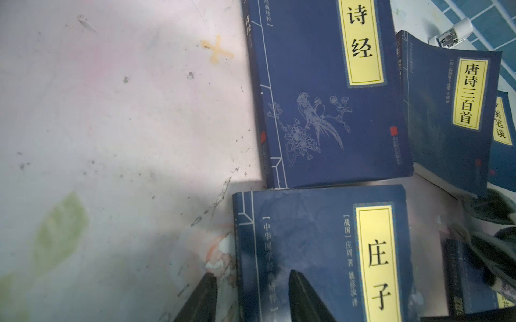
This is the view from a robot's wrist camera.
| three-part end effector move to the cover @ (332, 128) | right 6.3 cm; up 5.3 cm; forward 7.8 cm |
